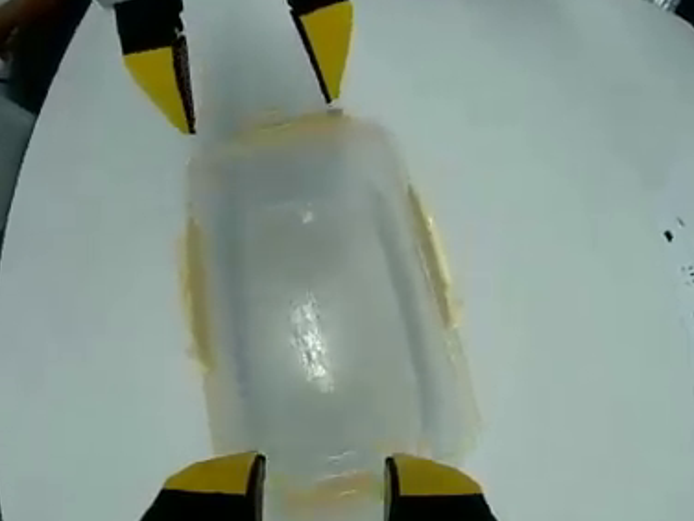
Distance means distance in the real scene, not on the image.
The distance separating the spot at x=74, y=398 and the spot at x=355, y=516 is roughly 7.7 inches.
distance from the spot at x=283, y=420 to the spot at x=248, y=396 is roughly 1.0 inches
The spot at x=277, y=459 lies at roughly 7.9 inches from the camera.
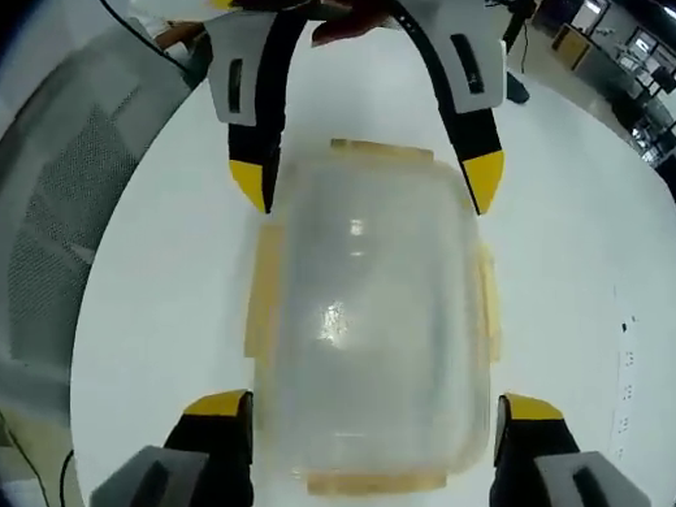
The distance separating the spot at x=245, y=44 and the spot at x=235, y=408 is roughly 5.6 inches.
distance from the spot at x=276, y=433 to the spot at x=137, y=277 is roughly 6.7 inches
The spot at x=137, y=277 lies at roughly 7.5 inches from the camera.
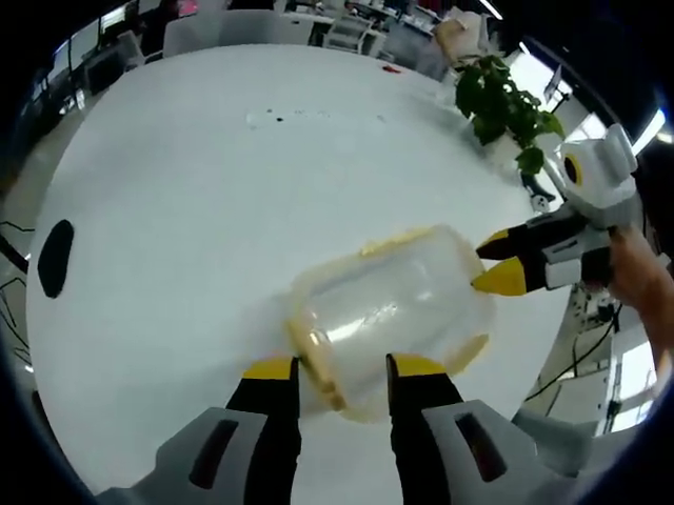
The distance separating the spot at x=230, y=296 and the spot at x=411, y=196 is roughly 10.5 inches.
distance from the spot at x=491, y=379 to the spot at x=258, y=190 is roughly 15.3 inches
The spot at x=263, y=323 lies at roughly 7.0 inches from the camera.
